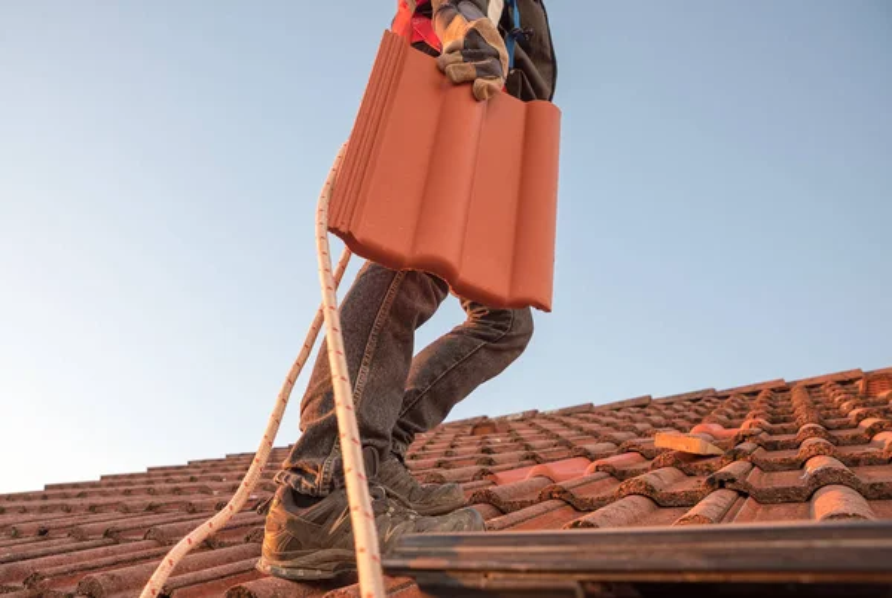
### What's the distance from my viewpoint to the denim trousers? I need it in meters.
1.5 metres.

### What's the depth to the work boot at (332,531)? I need it in meters.
It's 1.4 metres away.

### For this image, determine the depth of point (537,272). I need it in meters.
Point (537,272) sits about 1.5 metres away.

### Give the depth of point (364,295) relative to the camera. I need it in meters.
It's roughly 1.5 metres from the lens.

### Could you estimate how far point (515,243) is from the camera? I need it in meters.
That's 1.5 metres.

